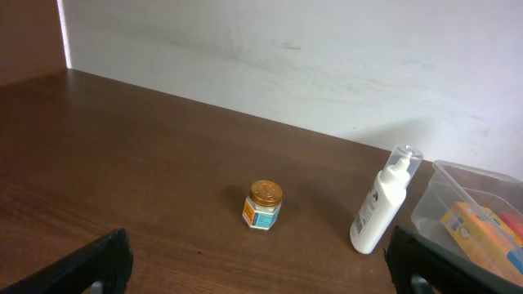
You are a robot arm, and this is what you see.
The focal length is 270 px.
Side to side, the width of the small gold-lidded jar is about 40 millimeters.
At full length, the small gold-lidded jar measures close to 57 millimeters.
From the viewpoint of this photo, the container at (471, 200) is 309 millimeters away.
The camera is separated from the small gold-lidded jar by 302 millimeters.
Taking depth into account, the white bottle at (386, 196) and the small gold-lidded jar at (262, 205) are 134 millimeters apart.
